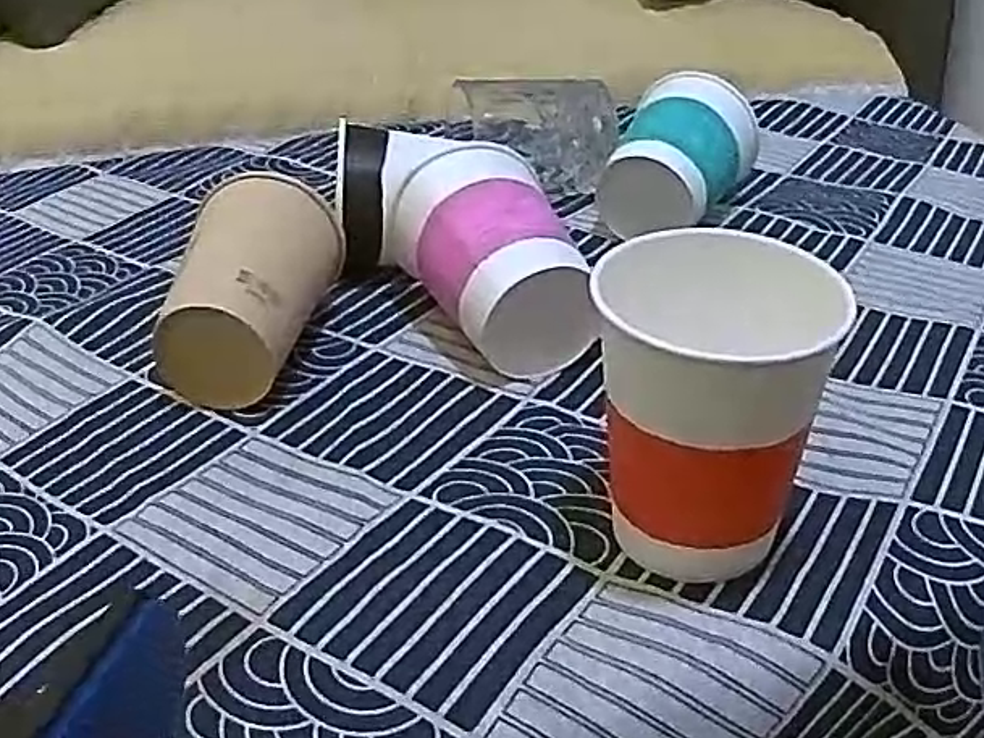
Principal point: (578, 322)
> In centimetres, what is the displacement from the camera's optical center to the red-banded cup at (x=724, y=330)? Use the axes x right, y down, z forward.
[3.7, 0.3, 27.2]
